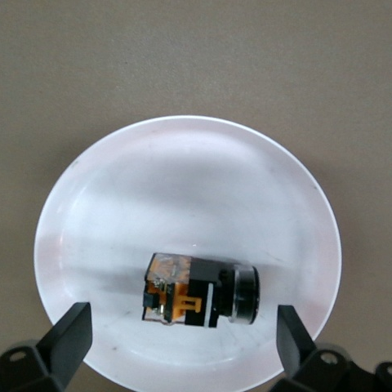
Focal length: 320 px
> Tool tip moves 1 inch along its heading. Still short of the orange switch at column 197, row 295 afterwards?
nope
